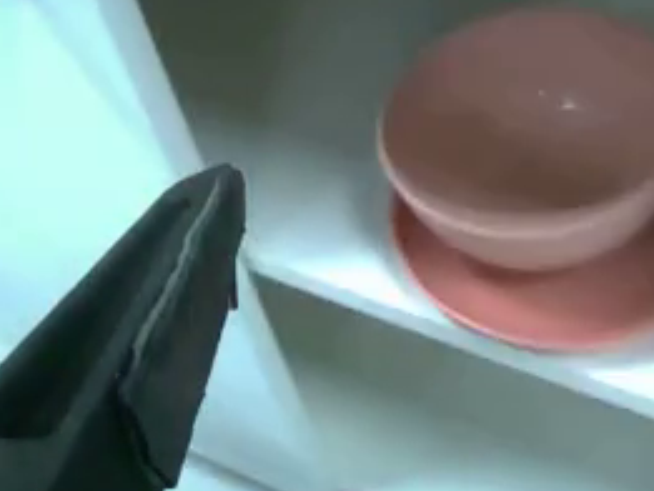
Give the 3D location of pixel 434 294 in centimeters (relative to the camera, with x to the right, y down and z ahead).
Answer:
(5.3, 2.4, 39.5)

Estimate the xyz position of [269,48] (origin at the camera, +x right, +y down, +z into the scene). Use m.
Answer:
(-0.036, -0.131, 0.560)

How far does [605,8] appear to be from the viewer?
53.5 centimetres

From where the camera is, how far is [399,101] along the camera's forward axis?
0.41 metres

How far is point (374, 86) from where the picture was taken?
0.52 metres

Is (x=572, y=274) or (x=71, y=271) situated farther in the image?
(x=71, y=271)

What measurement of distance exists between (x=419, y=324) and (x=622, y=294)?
0.334 feet

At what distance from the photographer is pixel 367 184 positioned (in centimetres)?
46.5

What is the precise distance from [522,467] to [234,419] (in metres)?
0.23

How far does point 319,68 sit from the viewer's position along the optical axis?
0.54 meters

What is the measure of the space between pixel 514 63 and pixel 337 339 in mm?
383

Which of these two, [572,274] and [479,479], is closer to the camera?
[572,274]

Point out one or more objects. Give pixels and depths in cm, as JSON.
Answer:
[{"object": "bowl", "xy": [537, 118], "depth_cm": 42.0}]

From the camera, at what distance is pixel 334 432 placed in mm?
691

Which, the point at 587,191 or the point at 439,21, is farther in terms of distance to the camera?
the point at 439,21

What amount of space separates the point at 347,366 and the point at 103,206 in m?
0.36

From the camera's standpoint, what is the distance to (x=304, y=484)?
0.64 meters

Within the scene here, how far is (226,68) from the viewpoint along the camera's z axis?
554mm
